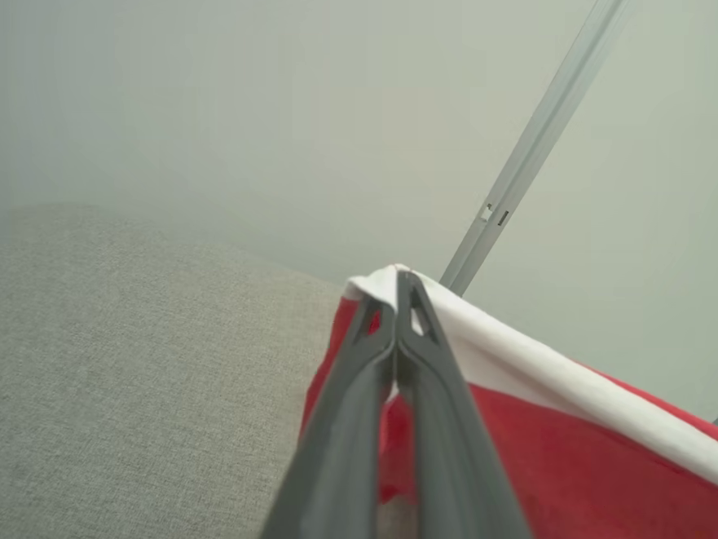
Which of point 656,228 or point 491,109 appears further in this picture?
point 656,228

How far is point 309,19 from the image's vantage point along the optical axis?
23.03 inches

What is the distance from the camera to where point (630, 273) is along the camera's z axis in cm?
80.9

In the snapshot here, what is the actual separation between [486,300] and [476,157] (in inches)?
12.12

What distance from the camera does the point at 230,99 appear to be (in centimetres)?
63.8

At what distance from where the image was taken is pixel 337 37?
1.957 ft

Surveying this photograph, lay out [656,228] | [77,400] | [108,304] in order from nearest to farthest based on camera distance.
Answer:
[77,400], [108,304], [656,228]

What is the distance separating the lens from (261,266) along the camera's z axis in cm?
47.0

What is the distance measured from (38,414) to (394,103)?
59.4cm

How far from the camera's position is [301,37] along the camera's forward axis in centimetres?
59.6

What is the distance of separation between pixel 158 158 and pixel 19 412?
0.54 meters

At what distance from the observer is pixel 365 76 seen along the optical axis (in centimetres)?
62.3

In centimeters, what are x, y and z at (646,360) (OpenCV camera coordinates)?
(70.8, 22.3, 92.3)

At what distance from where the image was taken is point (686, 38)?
60.3 centimetres

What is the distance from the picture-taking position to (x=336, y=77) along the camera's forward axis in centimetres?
62.3

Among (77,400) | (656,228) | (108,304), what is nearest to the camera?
(77,400)

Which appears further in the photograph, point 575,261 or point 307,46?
point 575,261

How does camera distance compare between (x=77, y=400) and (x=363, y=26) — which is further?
(x=363, y=26)

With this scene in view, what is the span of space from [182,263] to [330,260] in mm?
386

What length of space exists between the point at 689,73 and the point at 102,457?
0.94m

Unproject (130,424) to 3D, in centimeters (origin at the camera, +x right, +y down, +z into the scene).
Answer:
(-14.1, 9.6, 25.2)

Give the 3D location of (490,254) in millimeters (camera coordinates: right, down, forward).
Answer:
(266, -30, 784)

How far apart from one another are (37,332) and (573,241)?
0.83m
